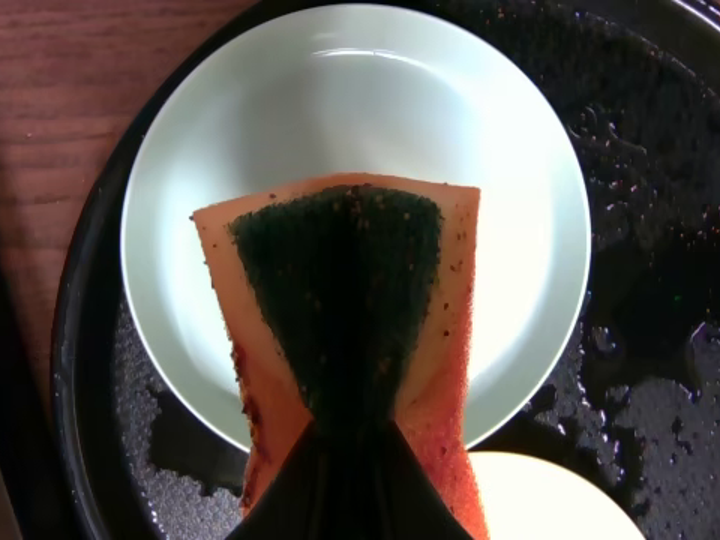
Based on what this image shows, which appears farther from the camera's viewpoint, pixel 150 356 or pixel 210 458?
pixel 210 458

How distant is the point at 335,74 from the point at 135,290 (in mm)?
115

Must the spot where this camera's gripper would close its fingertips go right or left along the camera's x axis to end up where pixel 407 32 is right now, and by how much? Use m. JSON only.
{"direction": "right", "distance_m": 0.021}

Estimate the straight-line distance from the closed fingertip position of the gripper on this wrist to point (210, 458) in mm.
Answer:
140

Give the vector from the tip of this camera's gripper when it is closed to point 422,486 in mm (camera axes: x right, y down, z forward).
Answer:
(11, -5, -30)

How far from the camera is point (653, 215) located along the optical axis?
0.23m

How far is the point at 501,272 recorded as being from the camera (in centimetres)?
21.4

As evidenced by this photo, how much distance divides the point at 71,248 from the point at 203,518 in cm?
12.8

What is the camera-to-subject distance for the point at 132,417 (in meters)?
0.20

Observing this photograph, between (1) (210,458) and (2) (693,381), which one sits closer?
(1) (210,458)

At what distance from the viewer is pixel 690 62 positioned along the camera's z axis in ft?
0.72

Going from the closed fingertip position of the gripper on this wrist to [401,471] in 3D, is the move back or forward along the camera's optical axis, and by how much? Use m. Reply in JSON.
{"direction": "back", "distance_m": 0.025}

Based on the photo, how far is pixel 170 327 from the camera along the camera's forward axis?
0.19 m

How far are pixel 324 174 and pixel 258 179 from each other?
1.07 inches

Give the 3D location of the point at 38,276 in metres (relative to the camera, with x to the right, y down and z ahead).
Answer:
(-0.133, 0.003, 0.198)

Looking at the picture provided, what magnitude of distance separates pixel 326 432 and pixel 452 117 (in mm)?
160

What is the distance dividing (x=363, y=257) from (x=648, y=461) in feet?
0.76

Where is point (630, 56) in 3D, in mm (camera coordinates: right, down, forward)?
(120, -95, 218)

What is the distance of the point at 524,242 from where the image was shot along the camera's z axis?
0.21 meters

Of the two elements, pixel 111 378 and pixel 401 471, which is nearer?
pixel 401 471

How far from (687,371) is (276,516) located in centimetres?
24.7

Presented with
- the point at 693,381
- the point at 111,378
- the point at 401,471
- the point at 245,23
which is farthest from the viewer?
the point at 693,381

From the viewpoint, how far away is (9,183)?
193mm

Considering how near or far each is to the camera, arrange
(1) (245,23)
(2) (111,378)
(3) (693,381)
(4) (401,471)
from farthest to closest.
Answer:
1. (3) (693,381)
2. (2) (111,378)
3. (1) (245,23)
4. (4) (401,471)

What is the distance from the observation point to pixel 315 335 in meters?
0.08

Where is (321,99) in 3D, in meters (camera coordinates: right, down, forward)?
(-0.016, -0.069, 0.198)

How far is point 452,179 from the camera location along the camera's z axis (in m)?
0.21
